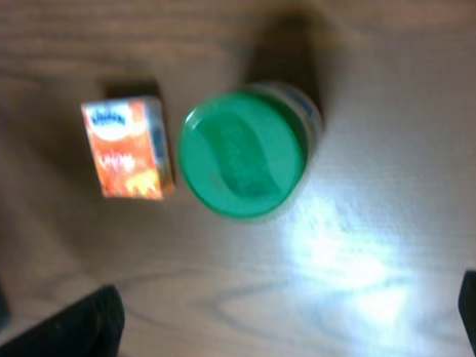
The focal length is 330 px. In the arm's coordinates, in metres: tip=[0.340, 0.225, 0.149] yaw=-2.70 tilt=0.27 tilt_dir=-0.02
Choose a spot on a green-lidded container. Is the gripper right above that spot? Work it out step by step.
Green-lidded container: pixel (250, 129)
Where the gripper would land: (337, 166)
Offset right in the picture ≈ -0.035 m
Offset up in the picture ≈ 0.039 m
Picture right, in the arm's axes = (cos(yaw), sin(yaw)) = (cos(-2.70), sin(-2.70)) = (-0.904, -0.427)
Picture up, in the arm's axes = (-sin(yaw), cos(yaw)) = (0.427, -0.904)
Move = offset right × picture right + offset up × picture up = -0.035 × (-0.904, -0.427) + 0.039 × (0.427, -0.904) = (0.048, -0.020) m
Target = tip + move = (0.340, 0.225) + (0.048, -0.020) = (0.388, 0.205) m
Distance to move = √(0.048² + (-0.020)²) = 0.052 m
Lined up (within 0.02 m)? 0.052 ≥ 0.02, so no
